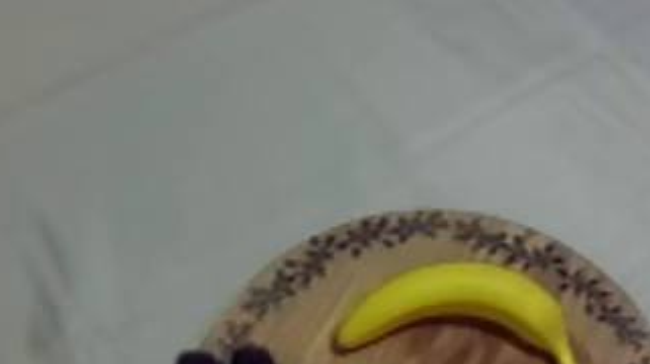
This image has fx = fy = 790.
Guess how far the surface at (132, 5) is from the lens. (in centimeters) The camera is 64.2 cm from the surface at (132, 5).
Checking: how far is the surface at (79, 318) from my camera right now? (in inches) About 20.4 in from the camera.
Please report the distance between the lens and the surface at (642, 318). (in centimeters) Maybe 49.2 cm.
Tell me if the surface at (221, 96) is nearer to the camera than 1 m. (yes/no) yes
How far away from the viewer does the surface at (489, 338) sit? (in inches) 19.4 in from the camera.
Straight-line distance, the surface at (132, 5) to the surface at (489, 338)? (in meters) Close to 0.398 m.
